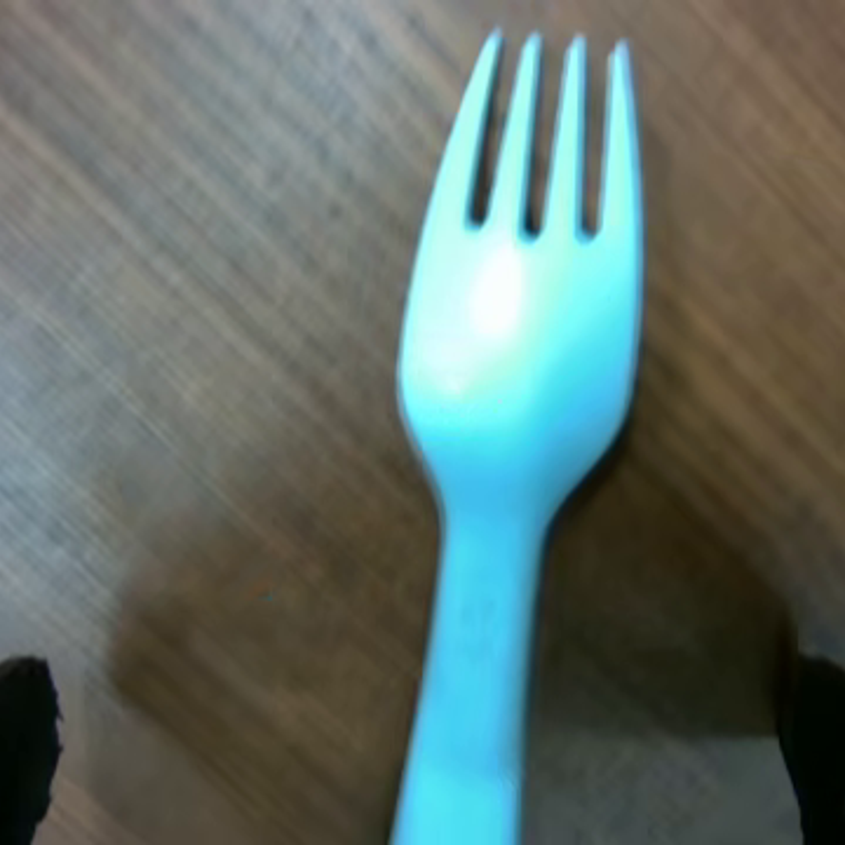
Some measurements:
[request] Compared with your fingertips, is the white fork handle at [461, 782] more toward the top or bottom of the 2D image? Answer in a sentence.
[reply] The white fork handle at [461, 782] is closer to the bottom edge than the fingertips.
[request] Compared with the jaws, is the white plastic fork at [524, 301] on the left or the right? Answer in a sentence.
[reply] Compared with the jaws, the white plastic fork at [524, 301] is off to the right.
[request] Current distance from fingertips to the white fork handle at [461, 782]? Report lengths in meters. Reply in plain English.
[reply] Straight-line range from the fingertips to the white fork handle at [461, 782]: 0.013 meters.
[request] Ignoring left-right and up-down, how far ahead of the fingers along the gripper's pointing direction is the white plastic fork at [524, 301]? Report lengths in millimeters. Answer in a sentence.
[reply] Depth-wise, along the approach, the white plastic fork at [524, 301] lies in front of the fingers by 11 millimeters.
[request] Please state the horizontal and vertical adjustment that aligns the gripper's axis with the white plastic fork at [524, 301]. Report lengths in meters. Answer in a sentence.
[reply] The in-plane displacement from the gripper axis to the white plastic fork at [524, 301] amounts to 0.012 meters right and 0.047 meters up.
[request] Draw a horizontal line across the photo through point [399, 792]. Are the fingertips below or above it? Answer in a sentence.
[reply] In the photo, the fingertips are above point [399, 792].
